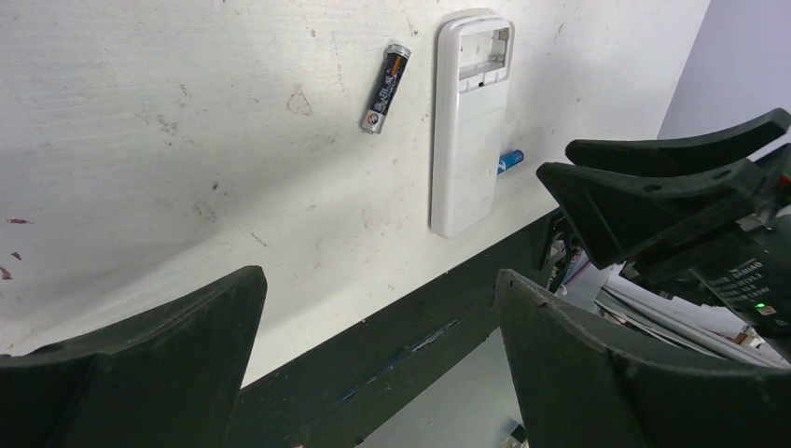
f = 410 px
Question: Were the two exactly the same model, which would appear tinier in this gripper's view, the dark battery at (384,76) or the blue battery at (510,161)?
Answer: the blue battery

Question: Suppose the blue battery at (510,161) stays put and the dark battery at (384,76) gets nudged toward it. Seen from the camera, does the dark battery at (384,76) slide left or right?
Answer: right

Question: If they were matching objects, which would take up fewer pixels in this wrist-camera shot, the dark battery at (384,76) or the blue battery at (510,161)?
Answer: the blue battery

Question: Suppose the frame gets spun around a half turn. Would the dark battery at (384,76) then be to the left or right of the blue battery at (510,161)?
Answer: right

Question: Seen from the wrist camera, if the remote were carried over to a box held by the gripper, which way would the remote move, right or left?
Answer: left

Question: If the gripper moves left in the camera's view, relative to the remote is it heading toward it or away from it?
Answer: away from it

